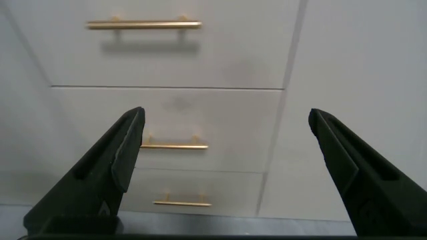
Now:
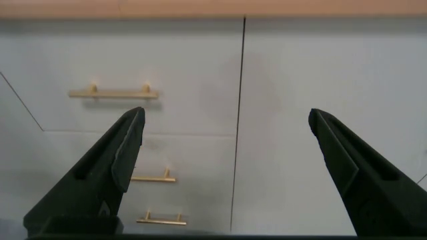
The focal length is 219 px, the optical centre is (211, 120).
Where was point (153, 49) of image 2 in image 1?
out of view
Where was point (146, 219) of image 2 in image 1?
[165, 201]
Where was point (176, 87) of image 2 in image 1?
[220, 16]
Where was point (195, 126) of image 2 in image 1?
[237, 74]
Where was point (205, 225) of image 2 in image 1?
[230, 207]
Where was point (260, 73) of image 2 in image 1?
out of view
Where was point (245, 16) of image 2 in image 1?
out of view
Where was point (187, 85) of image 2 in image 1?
[234, 13]
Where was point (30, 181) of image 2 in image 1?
[38, 155]
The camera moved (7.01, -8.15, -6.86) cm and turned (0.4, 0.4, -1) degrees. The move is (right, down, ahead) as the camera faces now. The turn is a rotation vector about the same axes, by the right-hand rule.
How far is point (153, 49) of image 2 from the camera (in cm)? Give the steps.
Same point in image 1: out of view, so can't triangulate
Estimated depth ≈ 31.2 cm
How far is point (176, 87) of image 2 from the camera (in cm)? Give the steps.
Same point in image 1: (220, 16)
Lens distortion: small
Corrected for the turn = (220, 16) rotated by (-0.4, -0.4, 1) degrees = (220, 18)
Disparity in y = 18 - 87 = -69 px
Pixels from centre = 18 - 120 = -102 px
Depth = (focal length * move down - pixels from centre * move ahead) / disparity = (219 * (-8.15) - (-102) * (-6.86)) / (-69) = (-1784.85 - 699.72) / (-69) = -2484.57 / (-69) = 36.0 cm
